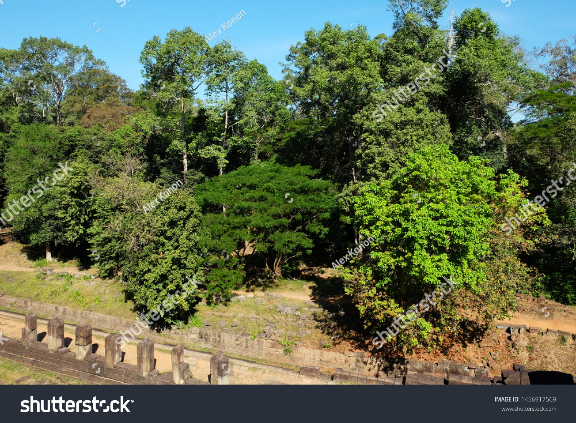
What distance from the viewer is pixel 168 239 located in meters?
19.6

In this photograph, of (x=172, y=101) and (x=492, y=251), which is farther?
(x=172, y=101)

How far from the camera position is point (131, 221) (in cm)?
2091

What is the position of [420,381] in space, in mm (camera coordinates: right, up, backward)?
(4802, -6175, -13531)

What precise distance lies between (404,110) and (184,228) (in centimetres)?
1376

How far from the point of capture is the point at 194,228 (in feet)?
66.4

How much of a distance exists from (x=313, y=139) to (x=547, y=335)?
18823 millimetres

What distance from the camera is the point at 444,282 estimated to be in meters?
15.5

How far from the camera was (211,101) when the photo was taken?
91.5 ft

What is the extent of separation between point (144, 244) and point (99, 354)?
19.7 feet

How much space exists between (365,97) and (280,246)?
33.2 feet

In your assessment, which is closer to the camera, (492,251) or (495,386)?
(495,386)

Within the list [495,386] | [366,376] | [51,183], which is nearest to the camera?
[495,386]

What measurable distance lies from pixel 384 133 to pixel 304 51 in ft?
42.2

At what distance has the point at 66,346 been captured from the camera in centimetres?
1717

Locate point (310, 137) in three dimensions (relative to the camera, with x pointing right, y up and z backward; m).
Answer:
(1.65, 5.52, -27.89)

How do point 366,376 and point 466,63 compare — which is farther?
point 466,63

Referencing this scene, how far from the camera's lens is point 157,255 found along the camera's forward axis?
62.0 feet

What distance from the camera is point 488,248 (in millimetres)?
15023

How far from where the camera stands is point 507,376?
13.8 m

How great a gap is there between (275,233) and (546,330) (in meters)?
14.3

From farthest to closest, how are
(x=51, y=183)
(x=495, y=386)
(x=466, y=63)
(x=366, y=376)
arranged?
(x=51, y=183), (x=466, y=63), (x=366, y=376), (x=495, y=386)

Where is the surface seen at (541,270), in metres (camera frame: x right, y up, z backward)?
(14.50, -3.36, -21.31)
